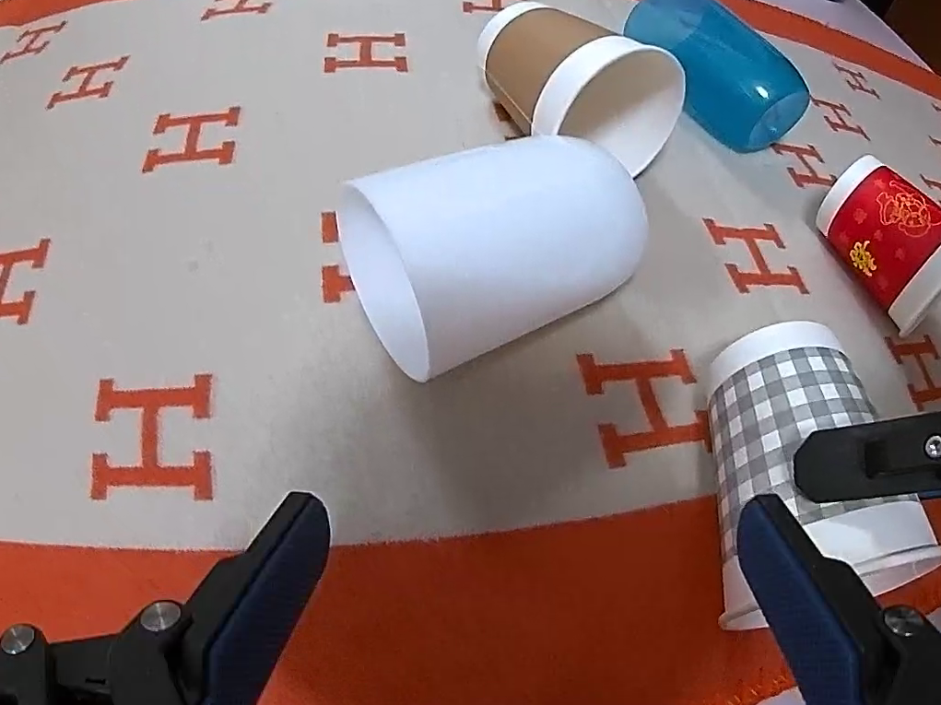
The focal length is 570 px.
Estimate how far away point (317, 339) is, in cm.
18.6
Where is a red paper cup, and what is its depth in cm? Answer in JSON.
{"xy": [889, 233], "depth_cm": 22.7}
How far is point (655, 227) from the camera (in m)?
0.249
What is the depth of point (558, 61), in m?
0.208
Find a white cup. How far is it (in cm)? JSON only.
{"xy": [464, 251], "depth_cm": 15.1}
